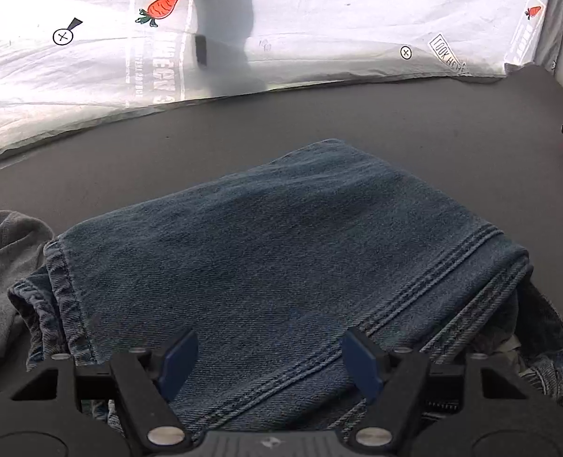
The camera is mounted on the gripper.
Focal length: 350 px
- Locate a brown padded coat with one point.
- brown padded coat not visible
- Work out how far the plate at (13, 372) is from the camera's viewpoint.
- not in the image
